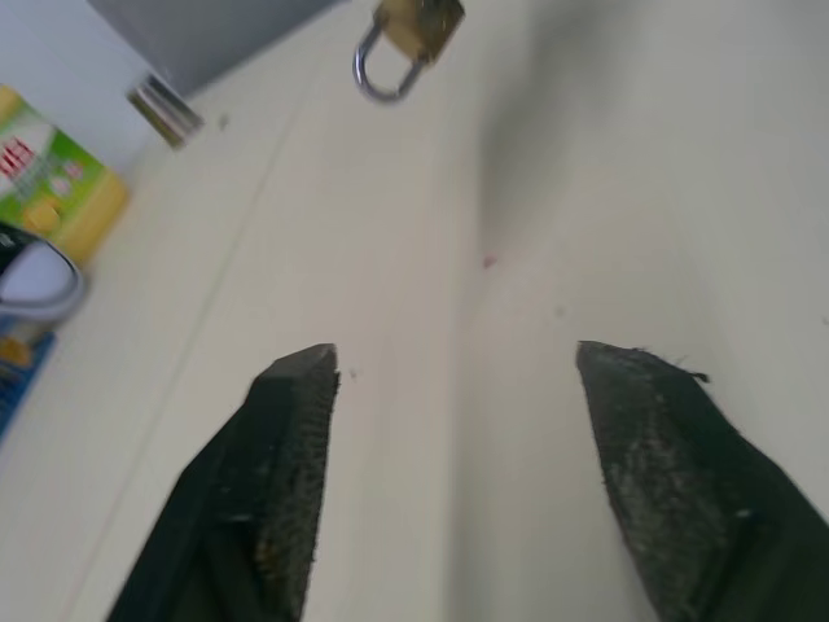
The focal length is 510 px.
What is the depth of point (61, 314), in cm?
49.2
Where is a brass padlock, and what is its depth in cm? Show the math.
Position in the image: (419, 26)
Edges: (373, 23), (435, 61)
Apparent size = sqrt((435 - 373)**2 + (61 - 23)**2) = 73 px
Physical size ~ 2.3 cm
Depth = focal length * physical size / apparent size = 510 * 2.3 / 73 = 16.1 cm
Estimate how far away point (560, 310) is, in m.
0.20
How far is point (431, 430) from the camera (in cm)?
19.6
